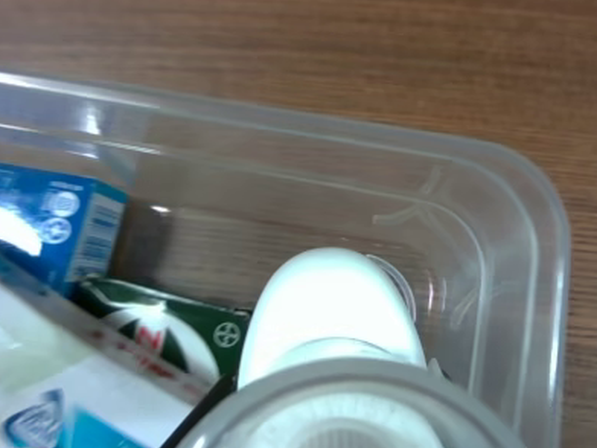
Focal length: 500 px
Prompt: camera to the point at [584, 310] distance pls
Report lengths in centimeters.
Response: 18.1 cm.

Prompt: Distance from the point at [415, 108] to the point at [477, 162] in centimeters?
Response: Looks like 3.6 cm.

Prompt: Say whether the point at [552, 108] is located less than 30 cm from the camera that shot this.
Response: yes

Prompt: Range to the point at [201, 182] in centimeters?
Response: I'd estimate 20.6 cm.

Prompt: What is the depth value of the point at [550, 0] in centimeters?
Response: Roughly 20.8 cm from the viewpoint.

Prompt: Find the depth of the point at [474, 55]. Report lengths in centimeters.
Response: About 20.8 cm.

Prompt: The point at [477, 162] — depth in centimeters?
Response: Depth: 19.0 cm.

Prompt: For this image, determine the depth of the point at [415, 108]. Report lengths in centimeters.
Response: Maybe 20.6 cm.

